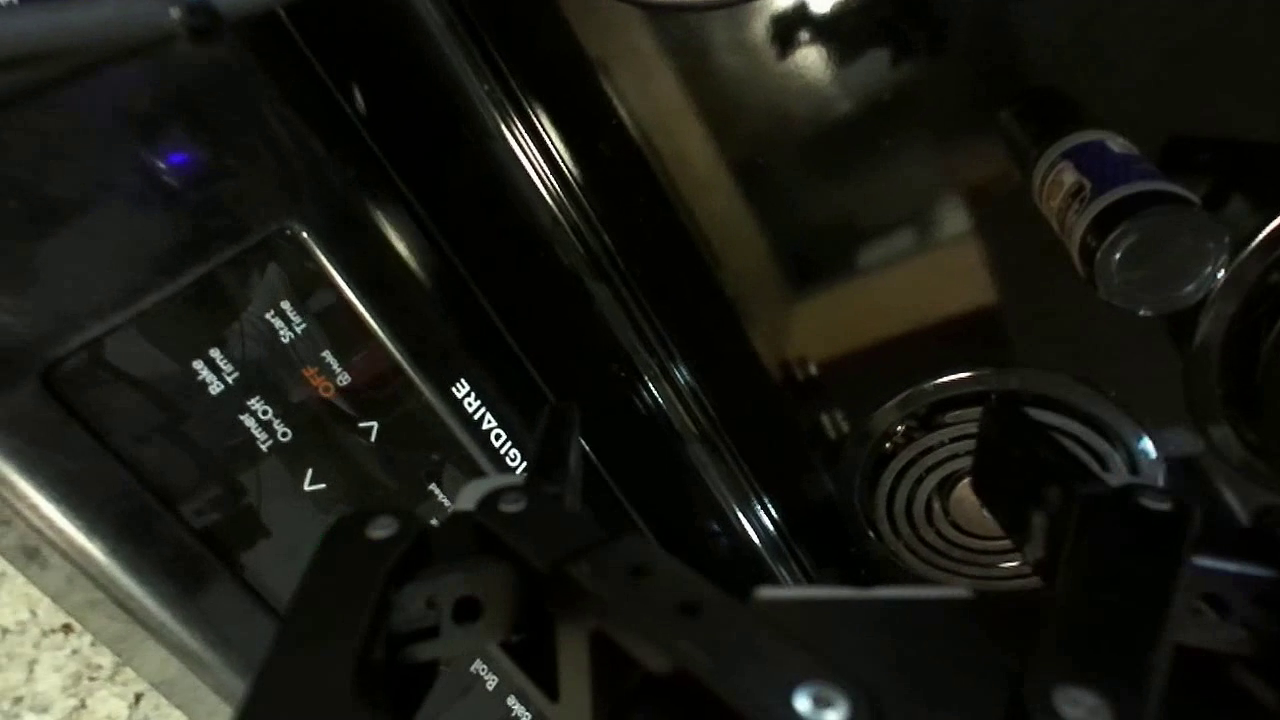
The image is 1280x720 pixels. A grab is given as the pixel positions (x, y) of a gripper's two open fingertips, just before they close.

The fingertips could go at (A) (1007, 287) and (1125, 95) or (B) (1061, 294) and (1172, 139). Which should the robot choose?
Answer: B

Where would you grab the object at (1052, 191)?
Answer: [[1054, 283], [1219, 175]]

